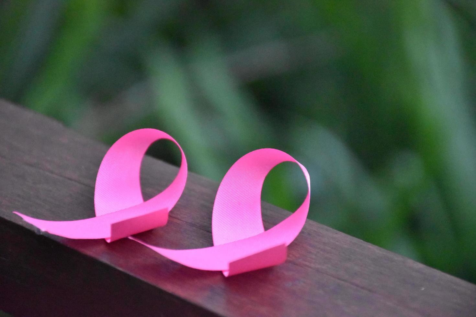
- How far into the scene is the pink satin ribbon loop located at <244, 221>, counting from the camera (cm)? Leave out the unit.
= 24.1
